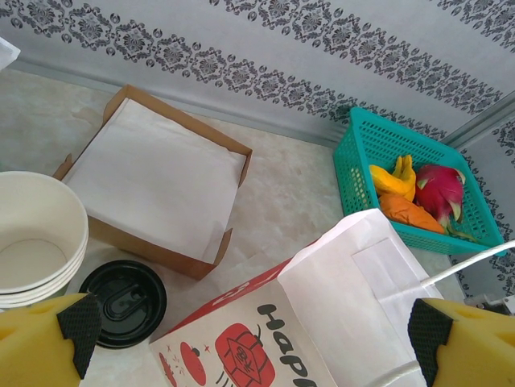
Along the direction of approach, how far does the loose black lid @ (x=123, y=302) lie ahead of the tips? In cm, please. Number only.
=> 18.9
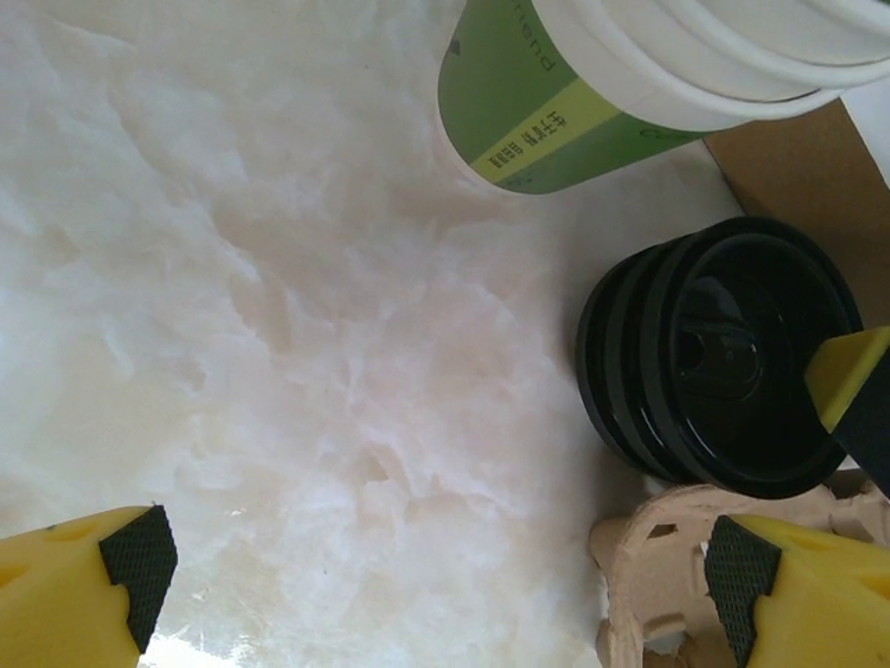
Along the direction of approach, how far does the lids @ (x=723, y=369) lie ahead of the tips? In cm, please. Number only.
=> 10.2
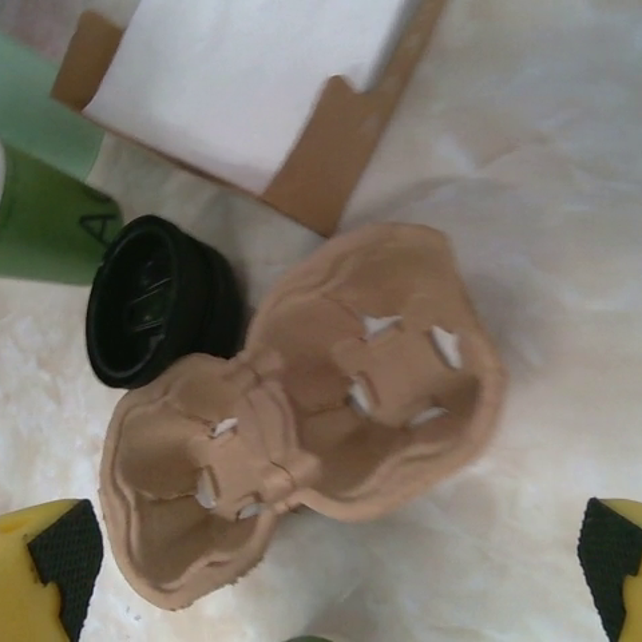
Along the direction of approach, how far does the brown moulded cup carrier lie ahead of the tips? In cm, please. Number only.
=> 12.8
